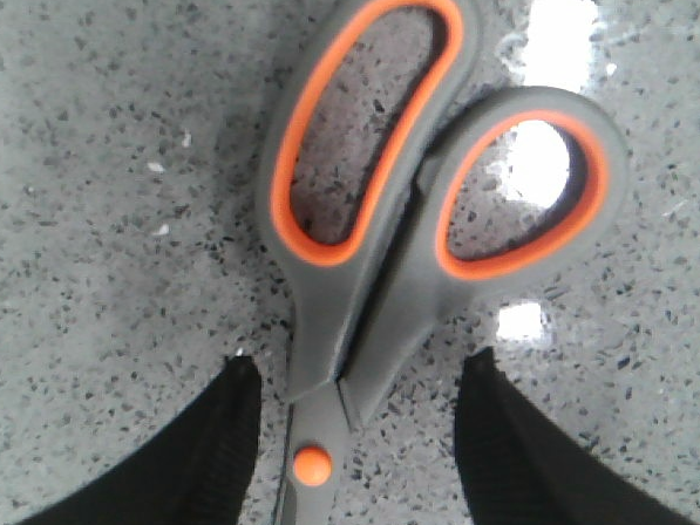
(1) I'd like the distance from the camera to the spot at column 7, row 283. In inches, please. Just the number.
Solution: 6.1
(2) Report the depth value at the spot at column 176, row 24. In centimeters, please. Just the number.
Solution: 13.3
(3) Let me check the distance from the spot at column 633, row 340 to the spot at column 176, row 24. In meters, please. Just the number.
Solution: 0.133
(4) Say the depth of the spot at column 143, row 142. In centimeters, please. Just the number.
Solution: 14.1
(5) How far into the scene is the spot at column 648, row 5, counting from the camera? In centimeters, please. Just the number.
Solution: 12.3
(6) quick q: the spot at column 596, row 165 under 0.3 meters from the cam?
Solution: yep
